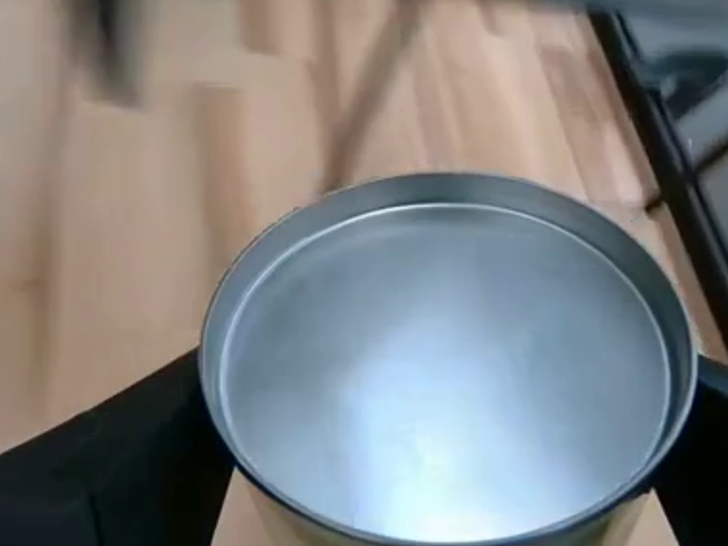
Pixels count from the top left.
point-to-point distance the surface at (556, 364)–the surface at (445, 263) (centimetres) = 2.6
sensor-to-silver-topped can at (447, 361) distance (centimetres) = 9.7
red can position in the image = red can not visible
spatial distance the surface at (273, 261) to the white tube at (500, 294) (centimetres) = no white tube visible
